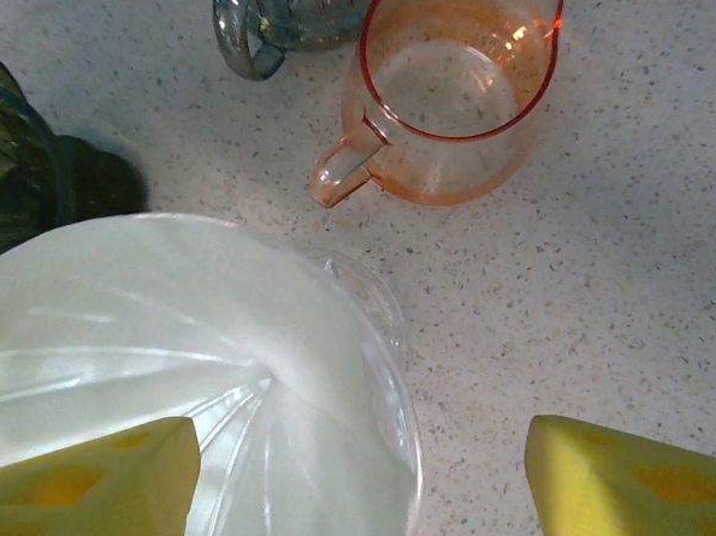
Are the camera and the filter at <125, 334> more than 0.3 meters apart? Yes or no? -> No.
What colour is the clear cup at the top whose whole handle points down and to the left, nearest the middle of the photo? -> Pinkish orange
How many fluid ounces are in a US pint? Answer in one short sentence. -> There are 16 US fluid ounces in a US pint.
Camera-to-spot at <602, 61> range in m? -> 0.257 meters.
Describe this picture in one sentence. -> A gripper with two yellowish fingers is held over a speckled pale countertop with some glass cups and a large round item with a white, creased, cone-like inside.
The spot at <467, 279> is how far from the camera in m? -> 0.262 meters.
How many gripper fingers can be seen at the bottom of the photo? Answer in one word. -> Two
